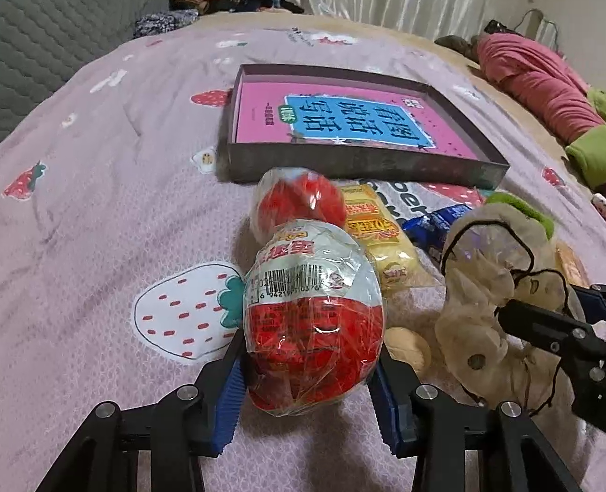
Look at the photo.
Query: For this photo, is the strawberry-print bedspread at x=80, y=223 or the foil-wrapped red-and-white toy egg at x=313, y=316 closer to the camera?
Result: foil-wrapped red-and-white toy egg
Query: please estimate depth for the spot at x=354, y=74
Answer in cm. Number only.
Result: 38.3
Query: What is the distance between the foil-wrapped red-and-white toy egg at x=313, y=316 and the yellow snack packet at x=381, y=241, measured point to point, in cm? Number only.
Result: 9.0
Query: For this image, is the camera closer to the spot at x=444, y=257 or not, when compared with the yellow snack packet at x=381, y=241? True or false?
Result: true
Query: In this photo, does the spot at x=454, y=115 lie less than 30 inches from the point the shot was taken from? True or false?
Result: true
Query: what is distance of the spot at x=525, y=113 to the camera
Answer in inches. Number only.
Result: 23.3
